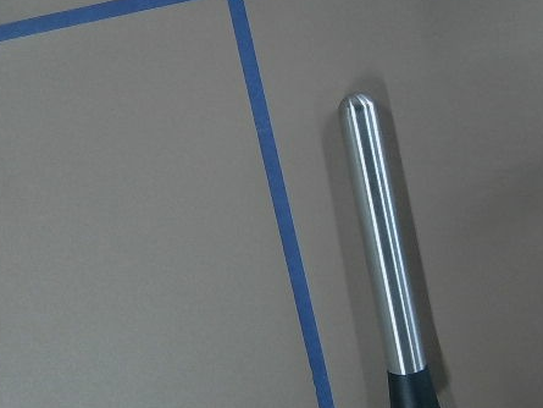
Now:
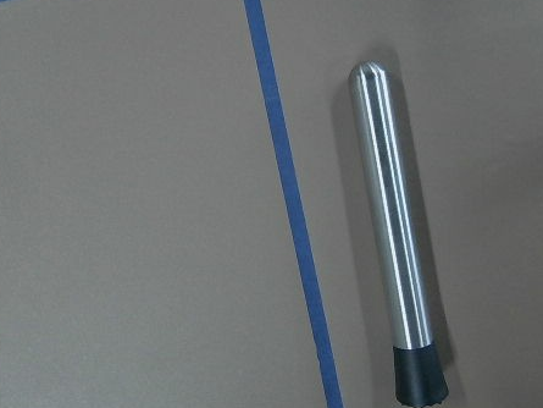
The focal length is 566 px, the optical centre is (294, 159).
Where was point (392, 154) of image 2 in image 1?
[382, 184]
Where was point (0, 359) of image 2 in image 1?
[2, 390]
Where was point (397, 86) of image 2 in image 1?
[386, 116]
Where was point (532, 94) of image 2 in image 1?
[519, 121]
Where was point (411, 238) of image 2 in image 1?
[403, 265]
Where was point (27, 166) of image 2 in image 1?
[26, 201]
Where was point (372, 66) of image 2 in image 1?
[361, 98]
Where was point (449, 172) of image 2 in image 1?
[439, 199]
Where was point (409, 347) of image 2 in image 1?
[403, 373]
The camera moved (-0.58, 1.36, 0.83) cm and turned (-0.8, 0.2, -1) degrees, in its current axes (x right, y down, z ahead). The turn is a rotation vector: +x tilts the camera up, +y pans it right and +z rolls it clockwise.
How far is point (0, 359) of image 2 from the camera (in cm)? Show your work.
Same point in image 1: (2, 390)
Lens distortion: small
With the camera's turn undone = (2, 390) rotated by (0.8, -0.2, 1) degrees = (-3, 376)
Shift in y = 376 - 359 = 17 px
Pixels from centre = 376 - 159 = 217 px
Depth = (focal length * move down - pixels from centre * move ahead) / shift = (566 * 1.36 - 217 * 0.83) / 17 = (769.76 - 180.11) / 17 = 589.65 / 17 = 34.7 cm
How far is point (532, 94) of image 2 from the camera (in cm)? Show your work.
Same point in image 1: (519, 121)
Lens distortion: small
With the camera's turn undone = (519, 121) rotated by (0.8, -0.2, 1) degrees = (518, 117)
Shift in y = 117 - 94 = 23 px
Pixels from centre = 117 - 159 = -42 px
Depth = (focal length * move down - pixels from centre * move ahead) / shift = (566 * 1.36 - (-42) * 0.83) / 23 = (769.76 - (-34.86)) / 23 = 804.62 / 23 = 35.0 cm
